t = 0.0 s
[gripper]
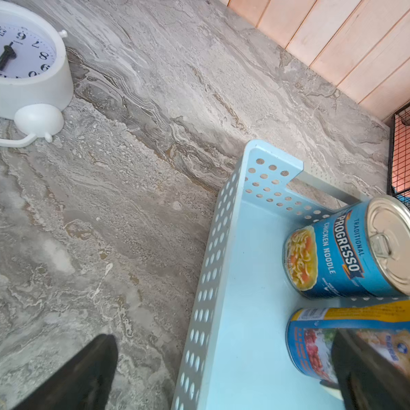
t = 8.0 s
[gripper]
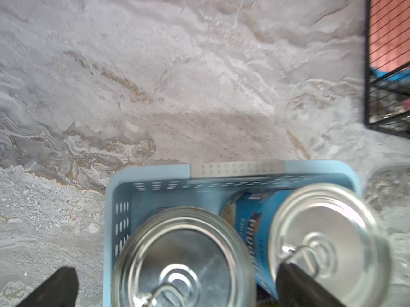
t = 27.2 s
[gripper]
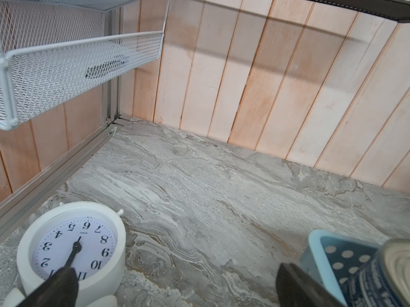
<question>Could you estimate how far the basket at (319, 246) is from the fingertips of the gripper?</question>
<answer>About 14.2cm from the basket at (319, 246).</answer>
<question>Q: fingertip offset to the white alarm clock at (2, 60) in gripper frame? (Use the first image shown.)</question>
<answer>You'd move 18.6cm to the left, 10.5cm up and 16.2cm forward.</answer>
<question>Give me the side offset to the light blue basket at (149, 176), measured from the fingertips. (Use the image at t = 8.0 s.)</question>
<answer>Roughly 2.2cm to the left.</answer>
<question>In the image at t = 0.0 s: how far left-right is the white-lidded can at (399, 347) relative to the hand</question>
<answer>Close to 11.4cm to the right.</answer>
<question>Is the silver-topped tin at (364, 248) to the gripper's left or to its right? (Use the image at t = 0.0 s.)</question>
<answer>I'm going with right.</answer>
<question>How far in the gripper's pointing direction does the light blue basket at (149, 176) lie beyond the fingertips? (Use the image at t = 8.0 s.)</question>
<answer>That'd be 7.6cm.</answer>
